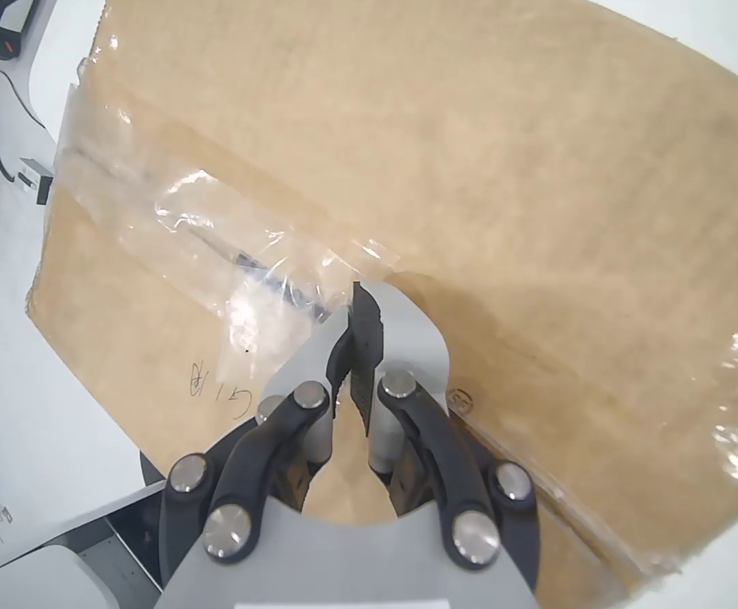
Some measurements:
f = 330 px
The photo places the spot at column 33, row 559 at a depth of 35.1 cm.
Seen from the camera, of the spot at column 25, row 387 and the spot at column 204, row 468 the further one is the spot at column 25, row 387.
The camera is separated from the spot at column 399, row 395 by 7.8 cm.
